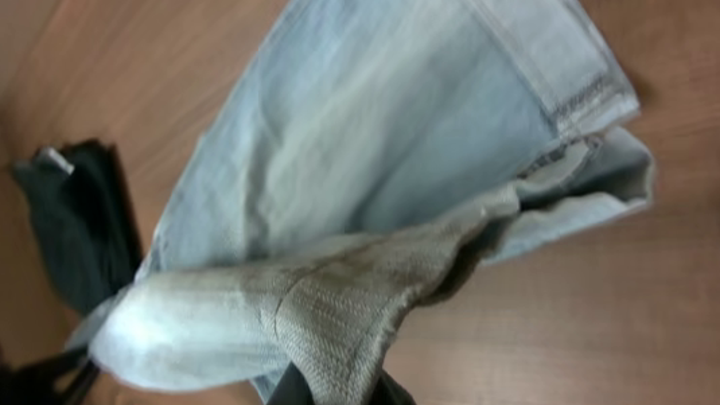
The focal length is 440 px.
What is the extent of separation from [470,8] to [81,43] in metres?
0.51

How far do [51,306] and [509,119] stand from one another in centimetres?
93.7

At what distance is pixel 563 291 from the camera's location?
0.25 m

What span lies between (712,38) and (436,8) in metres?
0.13

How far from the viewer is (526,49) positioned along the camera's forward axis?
0.24 metres

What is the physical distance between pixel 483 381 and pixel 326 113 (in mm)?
219

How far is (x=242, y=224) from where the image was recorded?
0.40 metres

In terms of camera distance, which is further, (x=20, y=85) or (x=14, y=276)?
(x=14, y=276)

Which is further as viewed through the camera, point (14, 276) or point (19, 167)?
point (14, 276)

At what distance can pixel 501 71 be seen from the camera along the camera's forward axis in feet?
0.81

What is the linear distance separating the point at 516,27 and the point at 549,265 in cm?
13.4

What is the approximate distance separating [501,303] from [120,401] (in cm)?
74.9

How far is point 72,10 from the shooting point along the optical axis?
1.738 feet

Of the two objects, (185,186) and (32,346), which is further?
(32,346)

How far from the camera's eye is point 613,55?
216 mm

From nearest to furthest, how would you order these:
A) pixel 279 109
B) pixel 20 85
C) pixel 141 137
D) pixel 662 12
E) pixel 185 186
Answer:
pixel 662 12
pixel 279 109
pixel 185 186
pixel 141 137
pixel 20 85

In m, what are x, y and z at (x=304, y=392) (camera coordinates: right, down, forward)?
(-0.009, 0.031, 0.070)

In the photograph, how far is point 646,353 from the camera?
236 millimetres

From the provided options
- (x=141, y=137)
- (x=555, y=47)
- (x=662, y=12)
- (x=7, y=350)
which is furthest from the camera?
(x=7, y=350)

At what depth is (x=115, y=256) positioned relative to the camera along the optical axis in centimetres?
55.7

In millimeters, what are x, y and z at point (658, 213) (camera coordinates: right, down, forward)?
(146, 5, 219)

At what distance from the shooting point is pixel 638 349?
23.7 cm

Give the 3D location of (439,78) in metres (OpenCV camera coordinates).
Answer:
(0.048, -0.076, 0.269)
